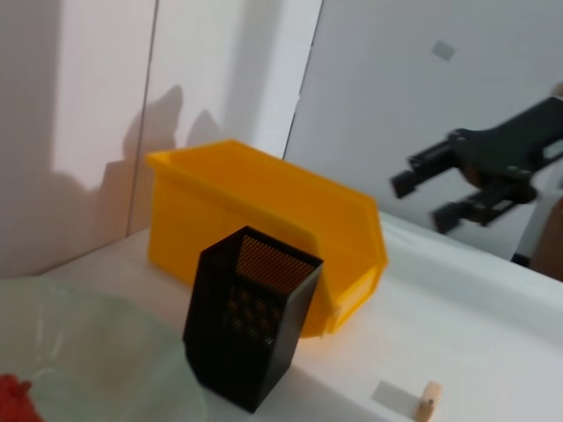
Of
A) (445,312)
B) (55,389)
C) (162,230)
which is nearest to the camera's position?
(55,389)

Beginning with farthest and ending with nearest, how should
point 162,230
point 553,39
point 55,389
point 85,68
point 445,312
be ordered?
1. point 553,39
2. point 445,312
3. point 162,230
4. point 85,68
5. point 55,389

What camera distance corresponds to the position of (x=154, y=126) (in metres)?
0.546

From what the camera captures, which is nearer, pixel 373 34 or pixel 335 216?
pixel 335 216

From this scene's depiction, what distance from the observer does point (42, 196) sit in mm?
449

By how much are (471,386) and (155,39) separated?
43.0 cm

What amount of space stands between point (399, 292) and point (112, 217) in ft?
1.089

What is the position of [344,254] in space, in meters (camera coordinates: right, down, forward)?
(0.071, 0.042, 0.554)

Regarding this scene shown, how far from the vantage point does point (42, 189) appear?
446mm

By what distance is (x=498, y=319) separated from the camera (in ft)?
2.041

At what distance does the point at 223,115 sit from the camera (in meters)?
0.672

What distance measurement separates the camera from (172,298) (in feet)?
1.653

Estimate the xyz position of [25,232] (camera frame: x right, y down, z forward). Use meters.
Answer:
(-0.208, 0.016, 0.450)

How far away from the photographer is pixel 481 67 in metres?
0.773

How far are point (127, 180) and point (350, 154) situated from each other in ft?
1.436

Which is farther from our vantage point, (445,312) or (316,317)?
(445,312)

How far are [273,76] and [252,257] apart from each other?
39.6cm

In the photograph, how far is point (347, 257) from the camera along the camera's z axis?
55.2 cm

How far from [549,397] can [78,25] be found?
52.3cm

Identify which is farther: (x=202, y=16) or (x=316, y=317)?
(x=202, y=16)

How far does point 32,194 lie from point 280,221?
0.661 ft

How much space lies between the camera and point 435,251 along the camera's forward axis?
0.757 m

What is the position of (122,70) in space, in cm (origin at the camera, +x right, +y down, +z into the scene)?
(-13.4, -12.5, 47.2)
